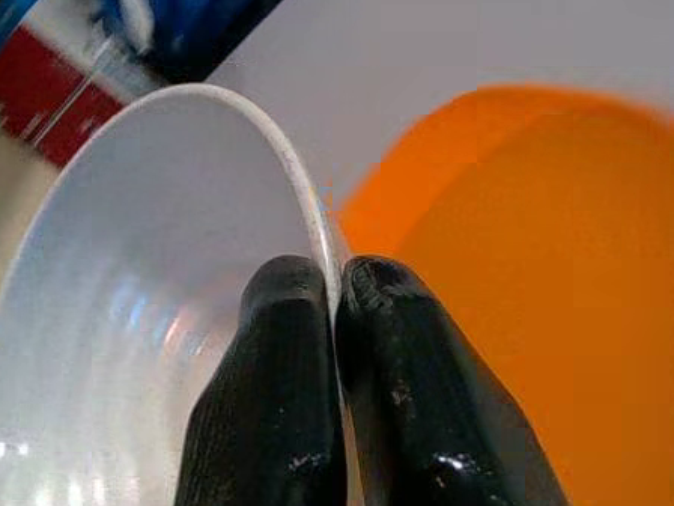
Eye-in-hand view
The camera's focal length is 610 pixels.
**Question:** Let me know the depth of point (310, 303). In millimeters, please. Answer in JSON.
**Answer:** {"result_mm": 78}

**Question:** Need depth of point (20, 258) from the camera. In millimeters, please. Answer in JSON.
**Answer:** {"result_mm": 193}

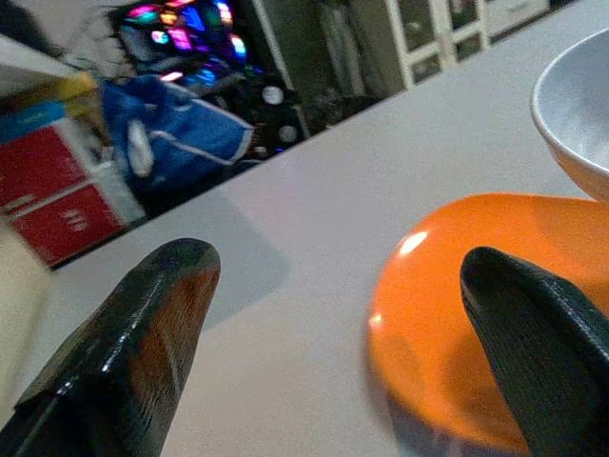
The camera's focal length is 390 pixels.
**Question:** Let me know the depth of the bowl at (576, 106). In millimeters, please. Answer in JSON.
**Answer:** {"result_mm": 217}

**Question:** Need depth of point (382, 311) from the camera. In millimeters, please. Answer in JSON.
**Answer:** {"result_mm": 277}

